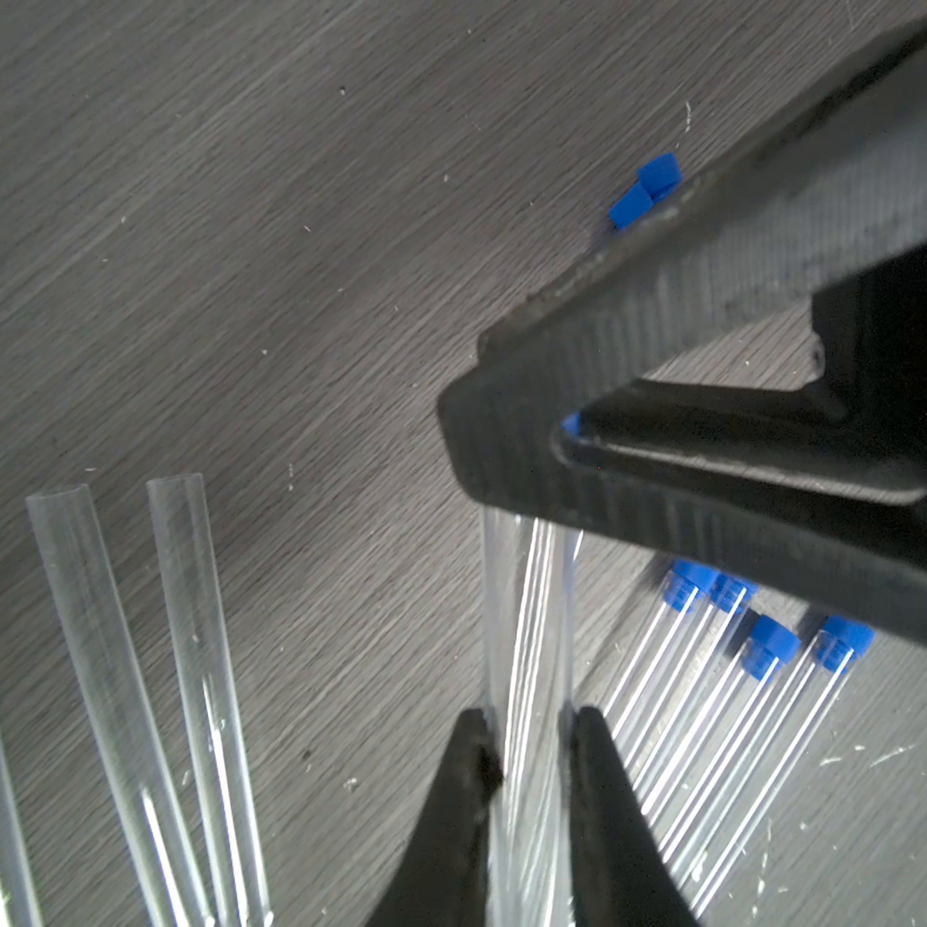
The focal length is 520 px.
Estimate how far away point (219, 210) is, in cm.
18.5
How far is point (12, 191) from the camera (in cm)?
17.5
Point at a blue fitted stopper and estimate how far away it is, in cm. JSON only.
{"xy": [772, 651], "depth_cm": 19.1}
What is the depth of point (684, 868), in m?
0.20
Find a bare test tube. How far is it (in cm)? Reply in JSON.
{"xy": [61, 510], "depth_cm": 17.1}
